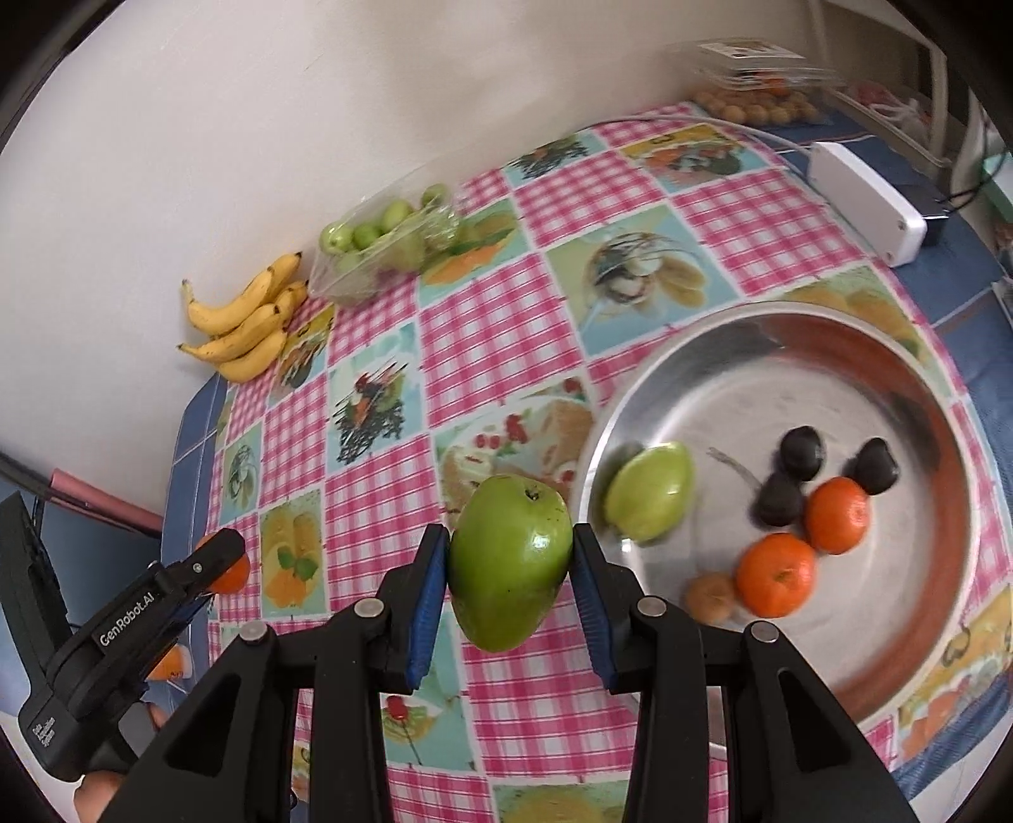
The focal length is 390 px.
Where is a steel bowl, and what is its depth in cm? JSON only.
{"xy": [751, 373], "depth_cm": 19.0}
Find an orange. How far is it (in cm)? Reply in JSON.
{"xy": [775, 575], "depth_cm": 12.9}
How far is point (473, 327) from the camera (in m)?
0.30
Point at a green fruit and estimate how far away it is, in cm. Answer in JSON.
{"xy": [508, 558], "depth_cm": 10.0}
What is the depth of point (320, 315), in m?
0.45
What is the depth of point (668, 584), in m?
0.18
